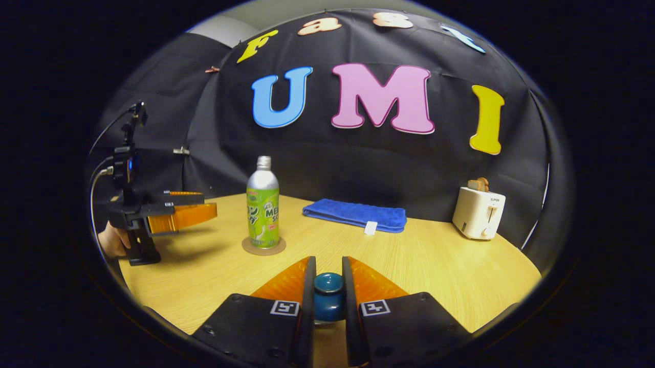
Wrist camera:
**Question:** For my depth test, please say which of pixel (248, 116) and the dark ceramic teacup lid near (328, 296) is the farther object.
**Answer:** pixel (248, 116)

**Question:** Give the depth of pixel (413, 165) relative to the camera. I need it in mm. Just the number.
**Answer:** 545

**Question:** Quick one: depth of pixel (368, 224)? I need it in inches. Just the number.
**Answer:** 19.2

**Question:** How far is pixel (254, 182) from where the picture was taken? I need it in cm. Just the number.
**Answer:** 27.5

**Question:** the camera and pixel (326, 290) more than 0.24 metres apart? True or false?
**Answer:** False

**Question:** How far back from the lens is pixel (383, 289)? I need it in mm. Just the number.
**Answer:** 81

